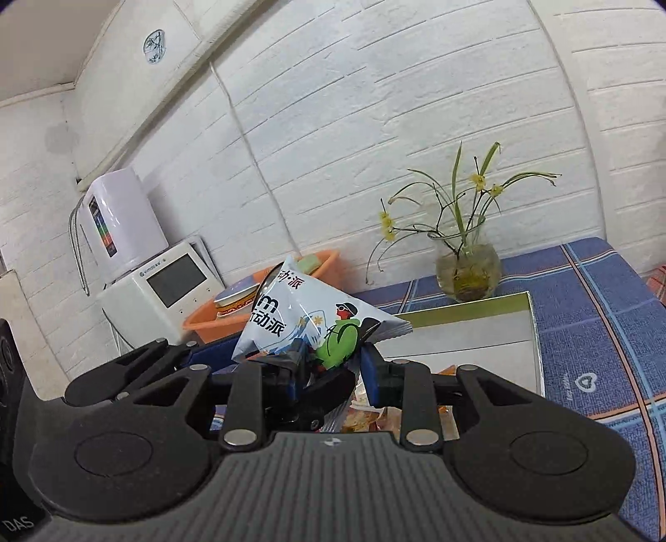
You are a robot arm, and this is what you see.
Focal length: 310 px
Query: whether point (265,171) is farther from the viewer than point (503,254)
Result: Yes
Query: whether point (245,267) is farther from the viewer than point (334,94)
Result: Yes
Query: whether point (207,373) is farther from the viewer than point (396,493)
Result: Yes
